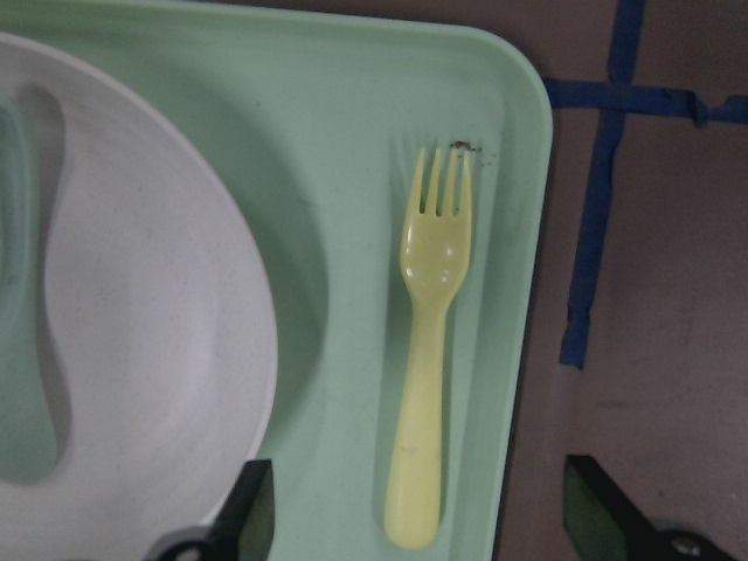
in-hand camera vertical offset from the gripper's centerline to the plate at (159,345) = up: 1.7 centimetres
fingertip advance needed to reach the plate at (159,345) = 9.6 centimetres
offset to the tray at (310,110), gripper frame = left: 4.1 centimetres, up: 12.3 centimetres, forward: 9.5 centimetres
